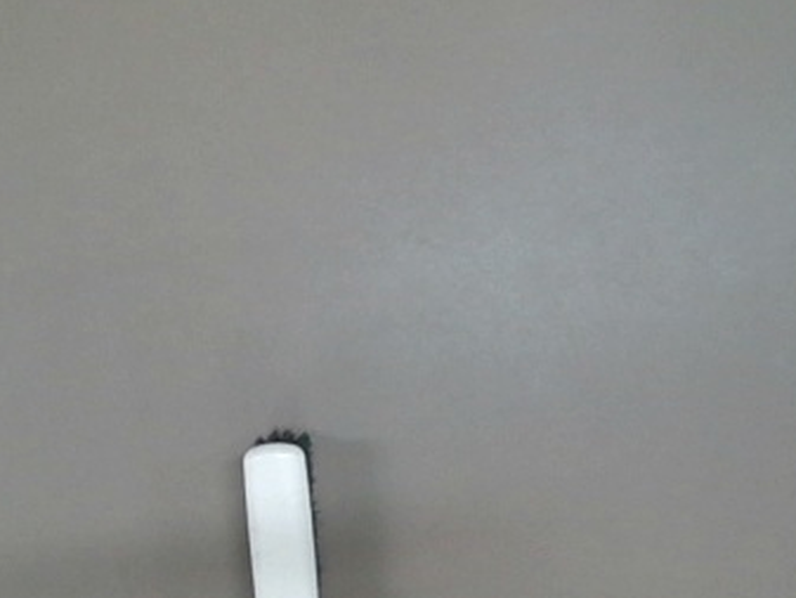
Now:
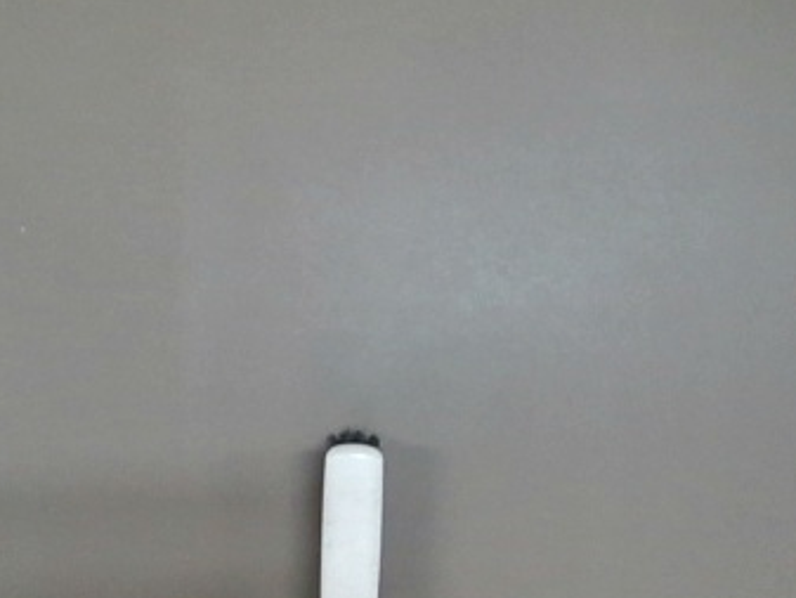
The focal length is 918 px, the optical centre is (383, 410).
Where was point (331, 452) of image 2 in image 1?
[250, 454]
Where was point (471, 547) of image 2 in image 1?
[423, 544]
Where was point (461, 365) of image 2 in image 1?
[390, 347]
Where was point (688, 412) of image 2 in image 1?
[649, 371]
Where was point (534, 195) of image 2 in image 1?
[448, 153]
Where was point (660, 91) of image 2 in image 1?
[573, 22]
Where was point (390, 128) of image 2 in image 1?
[285, 102]
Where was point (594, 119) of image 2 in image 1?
[504, 63]
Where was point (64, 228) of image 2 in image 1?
out of view
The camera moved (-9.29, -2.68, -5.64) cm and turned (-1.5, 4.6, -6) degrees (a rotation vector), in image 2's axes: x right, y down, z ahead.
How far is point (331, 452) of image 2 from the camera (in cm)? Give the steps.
Same point in image 1: (250, 454)
Lens distortion: small
Corrected for the turn = (250, 454) rotated by (1.5, -4.6, 6) degrees = (171, 412)
Disparity in x = 171 - 331 = -160 px
Pixels from centre = 171 - 383 = -212 px
Depth = (focal length × move right - pixels from centre × move ahead) / disparity = (918 × (-9.29) - (-212) × (-5.64)) / (-160) = (-8528.22 - 1195.68) / (-160) = -9723.9 / (-160) = 60.8 cm
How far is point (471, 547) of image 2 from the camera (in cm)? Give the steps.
Same point in image 1: (423, 544)
Lens distortion: small
Corrected for the turn = (423, 544) rotated by (1.5, -4.6, 6) degrees = (336, 519)
Disparity in x = 336 - 471 = -135 px
Pixels from centre = 336 - 383 = -47 px
Depth = (focal length × move right - pixels from centre × move ahead) / disparity = (918 × (-9.29) - (-47) × (-5.64)) / (-135) = (-8528.22 - 265.08) / (-135) = -8793.3 / (-135) = 65.1 cm
